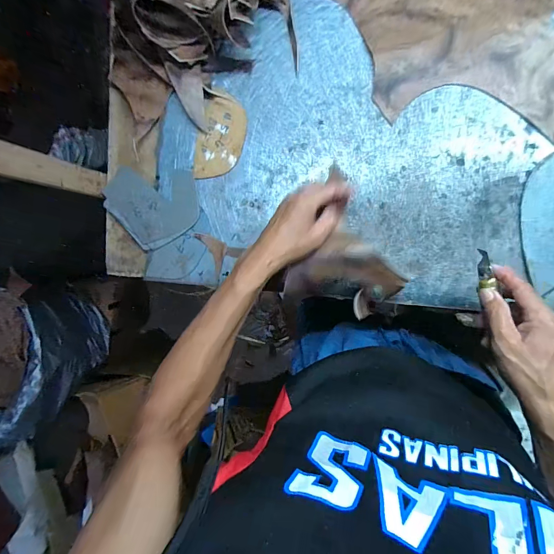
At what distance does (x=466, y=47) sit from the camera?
42.2 centimetres

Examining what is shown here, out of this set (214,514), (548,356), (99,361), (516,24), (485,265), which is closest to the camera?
(214,514)

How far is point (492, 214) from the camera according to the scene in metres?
0.43

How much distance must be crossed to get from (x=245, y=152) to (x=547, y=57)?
406 millimetres

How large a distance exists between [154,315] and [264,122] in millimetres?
1097

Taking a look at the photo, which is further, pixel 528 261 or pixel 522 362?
pixel 528 261

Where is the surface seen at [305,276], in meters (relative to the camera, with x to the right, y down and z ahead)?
(0.037, -0.001, 0.417)

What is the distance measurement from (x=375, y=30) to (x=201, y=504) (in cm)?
56.8

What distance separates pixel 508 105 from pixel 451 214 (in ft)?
0.50

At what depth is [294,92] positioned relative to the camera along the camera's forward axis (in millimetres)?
467

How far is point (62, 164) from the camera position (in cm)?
45.7

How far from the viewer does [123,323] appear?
50.23 inches

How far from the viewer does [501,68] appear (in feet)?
1.37

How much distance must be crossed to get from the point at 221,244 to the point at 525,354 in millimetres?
394

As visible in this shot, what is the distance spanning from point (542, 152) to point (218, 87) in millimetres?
449

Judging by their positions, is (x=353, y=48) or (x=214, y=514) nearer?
(x=214, y=514)

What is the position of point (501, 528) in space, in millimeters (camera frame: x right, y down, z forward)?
(146, 163, 207)

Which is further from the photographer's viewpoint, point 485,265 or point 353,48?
point 353,48

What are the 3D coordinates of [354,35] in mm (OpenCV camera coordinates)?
(107, -331, 448)

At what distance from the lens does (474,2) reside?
41.8 cm

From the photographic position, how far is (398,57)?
43.5 centimetres

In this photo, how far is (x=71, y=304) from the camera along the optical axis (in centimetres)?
106.9

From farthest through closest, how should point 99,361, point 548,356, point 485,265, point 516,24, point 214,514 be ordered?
point 99,361
point 516,24
point 485,265
point 548,356
point 214,514
